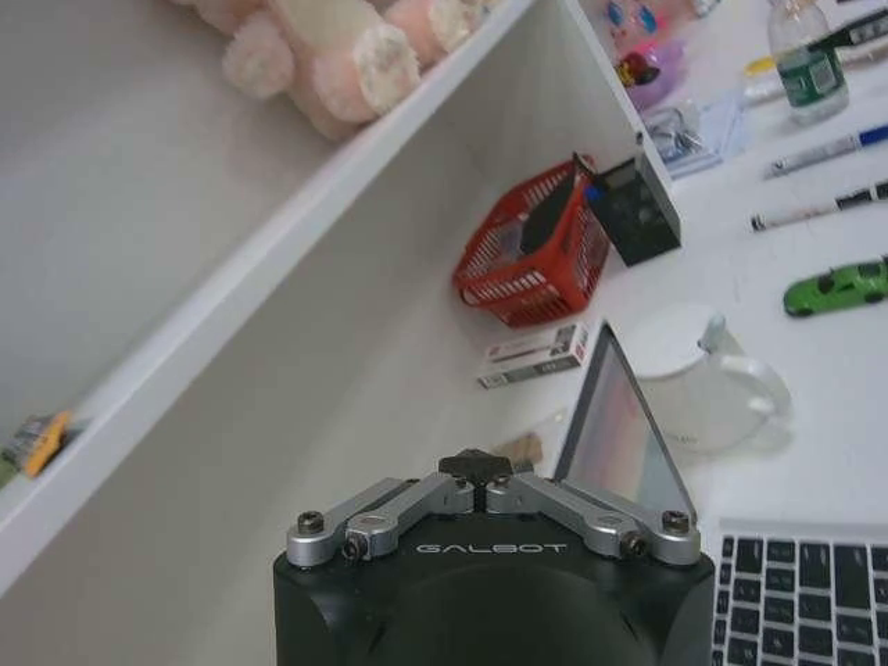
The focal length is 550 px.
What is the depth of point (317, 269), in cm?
62.4
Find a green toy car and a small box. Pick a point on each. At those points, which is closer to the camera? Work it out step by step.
Green toy car: at (852, 285), depth ≈ 44.3 cm
Small box: at (557, 350), depth ≈ 63.9 cm
Depths: 44.3 < 63.9
Closer: green toy car
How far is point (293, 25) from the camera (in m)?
0.52
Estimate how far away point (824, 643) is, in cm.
30.1
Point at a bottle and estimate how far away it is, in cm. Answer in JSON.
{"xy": [812, 77], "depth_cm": 63.9}
